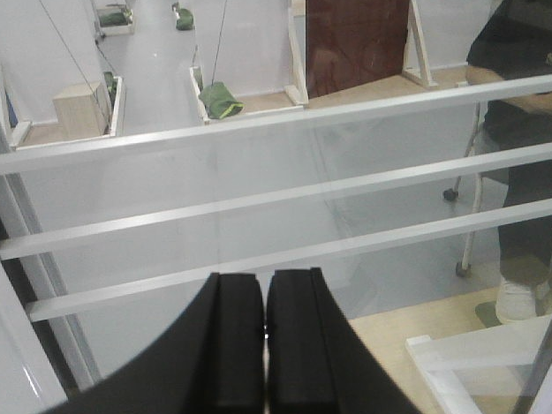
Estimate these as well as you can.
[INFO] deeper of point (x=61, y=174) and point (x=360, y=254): point (x=360, y=254)
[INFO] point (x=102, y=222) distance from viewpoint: 0.334 meters
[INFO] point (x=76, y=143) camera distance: 0.344 meters
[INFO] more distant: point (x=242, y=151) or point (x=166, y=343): point (x=242, y=151)
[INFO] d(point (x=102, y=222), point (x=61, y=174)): 0.047 meters
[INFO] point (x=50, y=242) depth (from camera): 0.328 meters
